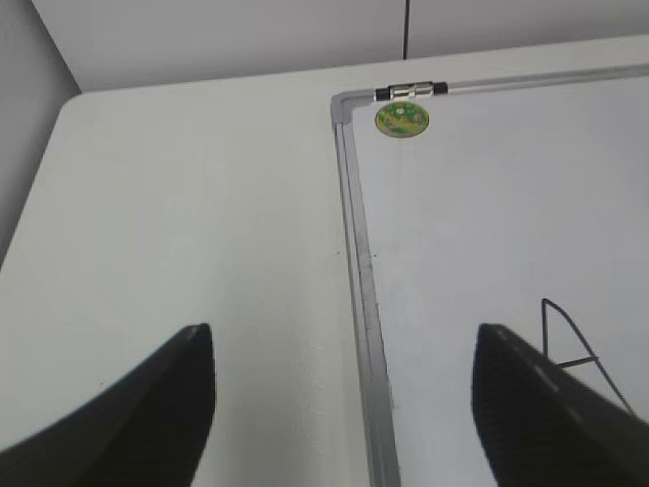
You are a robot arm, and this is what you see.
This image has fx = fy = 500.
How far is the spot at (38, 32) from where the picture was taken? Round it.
Approximately 56 cm.
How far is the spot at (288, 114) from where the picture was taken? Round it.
Approximately 54 cm.
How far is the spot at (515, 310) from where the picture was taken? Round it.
Approximately 38 cm.
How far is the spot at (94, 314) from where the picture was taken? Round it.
Approximately 42 cm.
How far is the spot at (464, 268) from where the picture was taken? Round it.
Approximately 41 cm.
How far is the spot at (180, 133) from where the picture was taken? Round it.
Approximately 54 cm.
